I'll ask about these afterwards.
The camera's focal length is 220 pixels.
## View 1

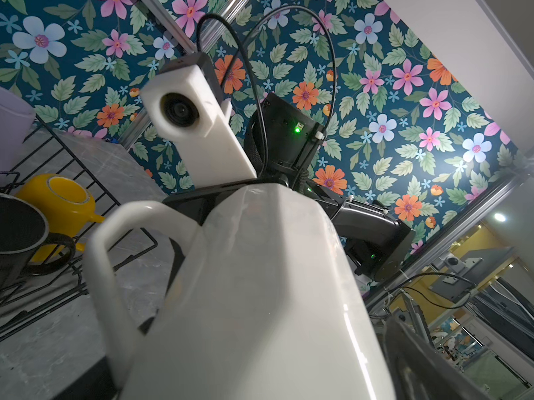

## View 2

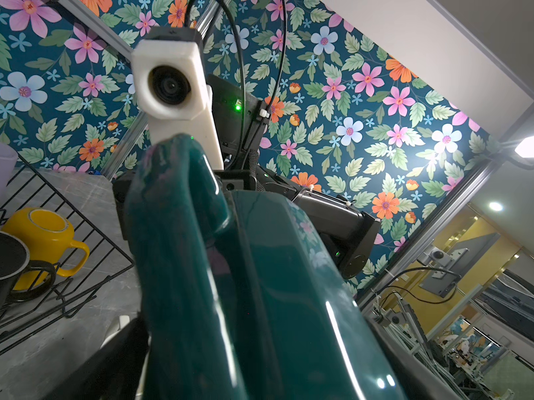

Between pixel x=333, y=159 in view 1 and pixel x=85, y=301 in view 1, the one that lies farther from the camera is pixel x=333, y=159 in view 1.
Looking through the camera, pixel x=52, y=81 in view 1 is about 54.2cm away.
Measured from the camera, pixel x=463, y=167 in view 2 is 77.6cm away.
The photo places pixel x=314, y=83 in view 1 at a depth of 76.0cm.
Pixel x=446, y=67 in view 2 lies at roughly 78.4cm from the camera.
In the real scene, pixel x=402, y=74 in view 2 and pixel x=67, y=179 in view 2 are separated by 109.8cm, point to point.
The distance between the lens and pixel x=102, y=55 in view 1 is 58.4cm.
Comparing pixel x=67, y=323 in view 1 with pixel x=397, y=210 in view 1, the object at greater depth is pixel x=397, y=210 in view 1.
